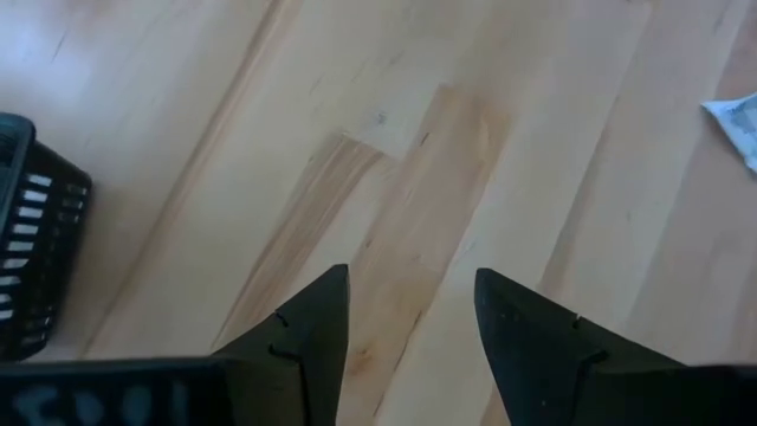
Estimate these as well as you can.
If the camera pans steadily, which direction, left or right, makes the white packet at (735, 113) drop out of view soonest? left
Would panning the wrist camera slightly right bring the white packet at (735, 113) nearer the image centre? yes
